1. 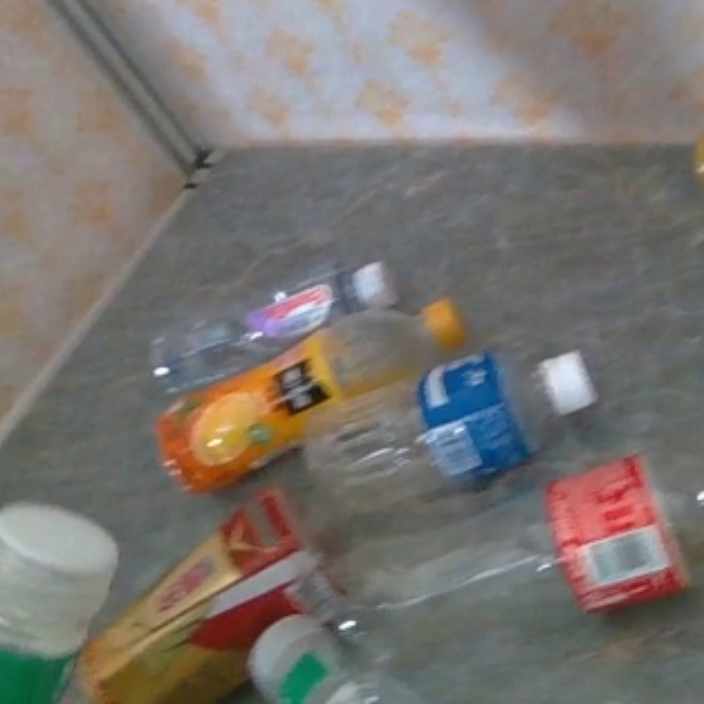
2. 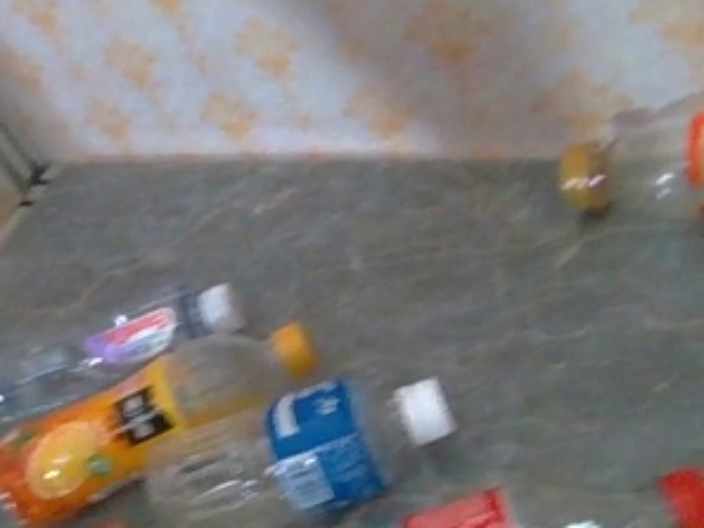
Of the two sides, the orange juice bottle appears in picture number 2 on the left.
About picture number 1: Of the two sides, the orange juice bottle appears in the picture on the left.
